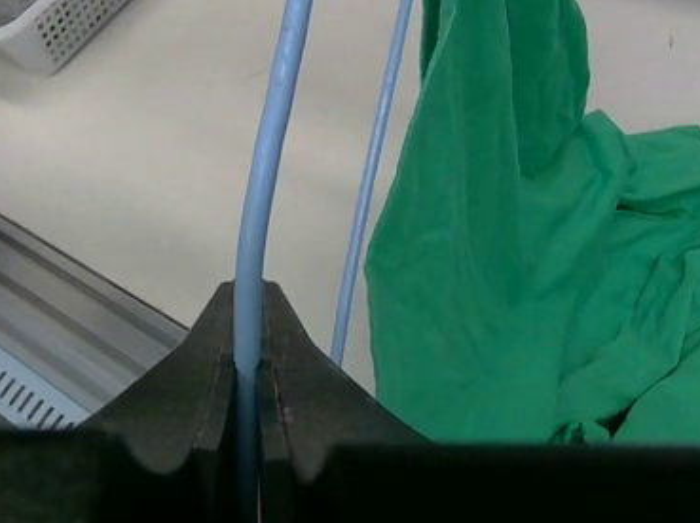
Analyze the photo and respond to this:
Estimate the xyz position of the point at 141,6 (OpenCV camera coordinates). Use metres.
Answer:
(-0.217, -0.266, 0.734)

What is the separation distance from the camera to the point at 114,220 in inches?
24.31

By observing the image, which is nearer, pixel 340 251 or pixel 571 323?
pixel 571 323

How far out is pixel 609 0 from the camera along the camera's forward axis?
679mm

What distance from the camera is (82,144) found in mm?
659

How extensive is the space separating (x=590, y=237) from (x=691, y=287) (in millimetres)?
80

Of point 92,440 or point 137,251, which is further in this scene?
point 137,251

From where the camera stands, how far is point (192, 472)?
4.3 centimetres

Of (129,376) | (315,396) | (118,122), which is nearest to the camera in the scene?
(315,396)

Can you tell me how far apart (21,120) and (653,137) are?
0.56 metres

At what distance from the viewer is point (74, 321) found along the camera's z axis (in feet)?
1.88

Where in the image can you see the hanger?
(285,103)

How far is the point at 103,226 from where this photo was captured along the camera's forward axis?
61.6cm

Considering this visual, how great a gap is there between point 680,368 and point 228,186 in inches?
14.14

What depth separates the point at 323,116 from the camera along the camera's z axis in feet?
2.13

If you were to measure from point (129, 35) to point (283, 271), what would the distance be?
0.32m

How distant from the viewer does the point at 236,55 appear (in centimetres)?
69.0

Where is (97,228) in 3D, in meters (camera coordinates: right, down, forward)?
(-0.217, -0.028, 0.616)
